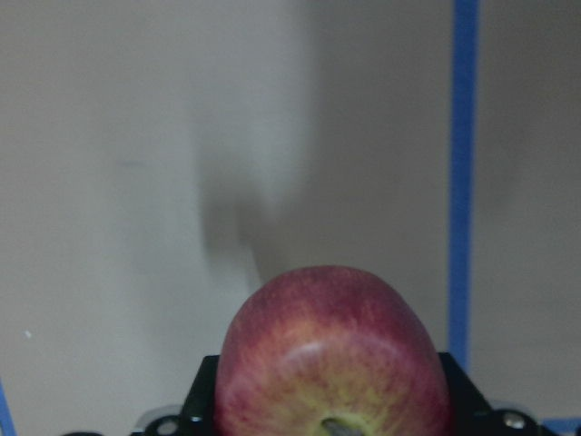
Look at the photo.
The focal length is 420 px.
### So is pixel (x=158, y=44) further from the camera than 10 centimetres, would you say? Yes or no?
Yes

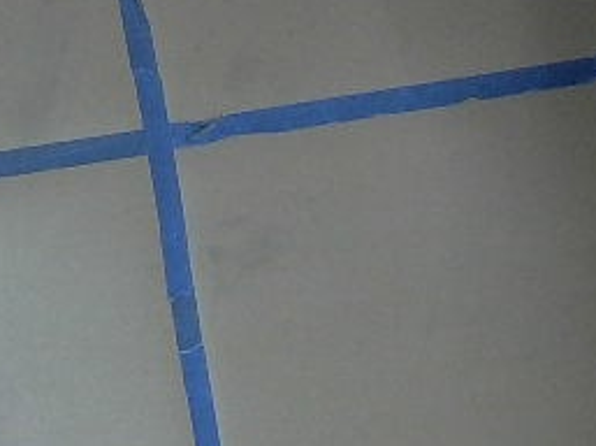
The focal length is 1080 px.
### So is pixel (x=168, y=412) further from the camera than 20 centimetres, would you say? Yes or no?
Yes

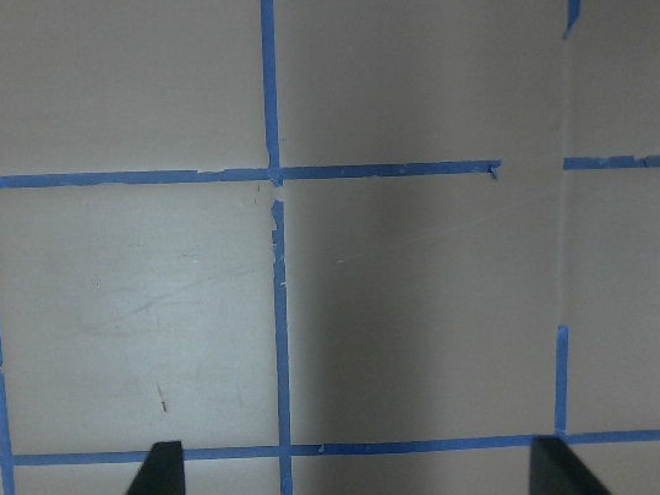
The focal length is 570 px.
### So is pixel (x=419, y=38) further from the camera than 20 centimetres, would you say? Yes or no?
Yes

